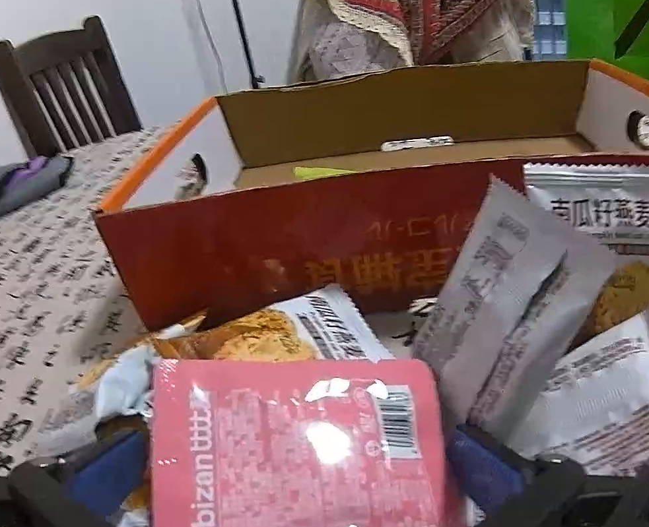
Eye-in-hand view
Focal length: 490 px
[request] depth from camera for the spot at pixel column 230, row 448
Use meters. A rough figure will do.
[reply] About 0.13 m.
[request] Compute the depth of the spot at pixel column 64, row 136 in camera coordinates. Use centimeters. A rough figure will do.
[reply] Roughly 88 cm.
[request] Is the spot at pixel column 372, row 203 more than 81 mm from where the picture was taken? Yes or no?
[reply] yes
